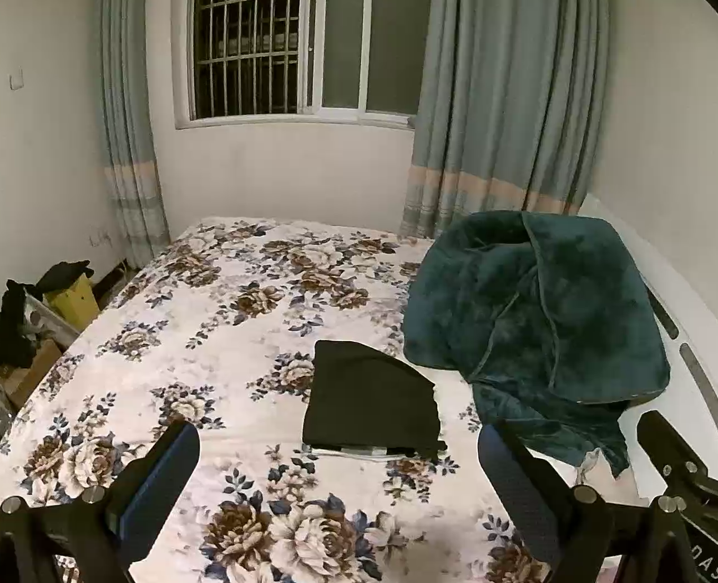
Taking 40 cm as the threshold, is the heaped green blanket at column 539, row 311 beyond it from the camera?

yes

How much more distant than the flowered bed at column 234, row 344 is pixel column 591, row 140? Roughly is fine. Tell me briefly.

32 cm.

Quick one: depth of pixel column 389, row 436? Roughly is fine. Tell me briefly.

Estimated at 65 cm.

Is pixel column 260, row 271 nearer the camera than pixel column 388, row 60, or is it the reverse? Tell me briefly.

I'd say pixel column 260, row 271.

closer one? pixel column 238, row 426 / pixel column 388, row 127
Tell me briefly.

pixel column 238, row 426

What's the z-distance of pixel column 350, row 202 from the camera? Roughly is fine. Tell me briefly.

Looks like 166 cm.

